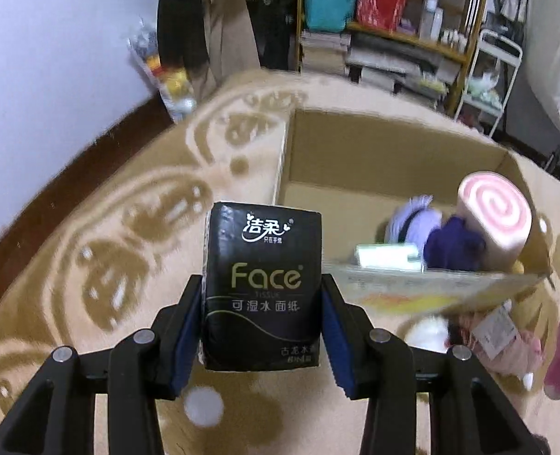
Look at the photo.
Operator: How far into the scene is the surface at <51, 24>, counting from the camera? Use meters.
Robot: Approximately 0.524m.
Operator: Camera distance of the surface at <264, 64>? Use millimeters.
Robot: It's roughly 1082mm from the lens.
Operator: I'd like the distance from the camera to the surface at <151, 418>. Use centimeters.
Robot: Its depth is about 4.9cm.
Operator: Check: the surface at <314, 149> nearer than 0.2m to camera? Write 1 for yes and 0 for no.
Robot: 0
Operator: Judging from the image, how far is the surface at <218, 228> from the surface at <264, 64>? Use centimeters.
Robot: roughly 120.4cm
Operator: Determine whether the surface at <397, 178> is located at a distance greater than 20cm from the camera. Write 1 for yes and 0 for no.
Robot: 1
